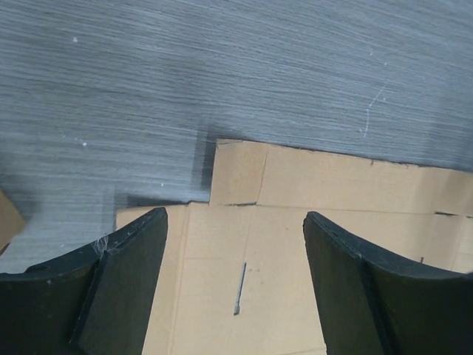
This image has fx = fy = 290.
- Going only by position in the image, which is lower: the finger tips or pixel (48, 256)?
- pixel (48, 256)
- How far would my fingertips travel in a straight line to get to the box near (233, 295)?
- 176 mm
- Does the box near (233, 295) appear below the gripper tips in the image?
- yes
